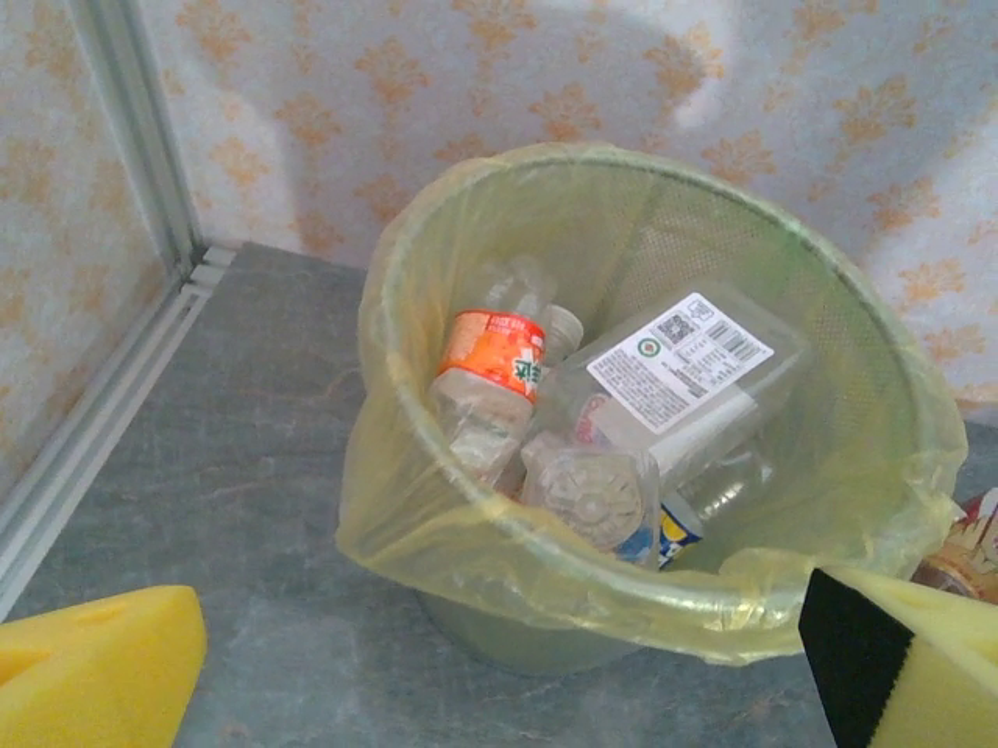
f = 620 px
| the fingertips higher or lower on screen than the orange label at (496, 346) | lower |
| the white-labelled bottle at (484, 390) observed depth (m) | 0.33 |
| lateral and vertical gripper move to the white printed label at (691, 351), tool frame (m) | right: 0.11, down: 0.06 |
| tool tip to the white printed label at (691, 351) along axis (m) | 0.25 |
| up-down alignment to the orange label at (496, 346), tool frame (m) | down: 0.06 |
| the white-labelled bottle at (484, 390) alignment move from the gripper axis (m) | left: 0.01, down: 0.08 |
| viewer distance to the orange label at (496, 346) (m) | 0.33 |
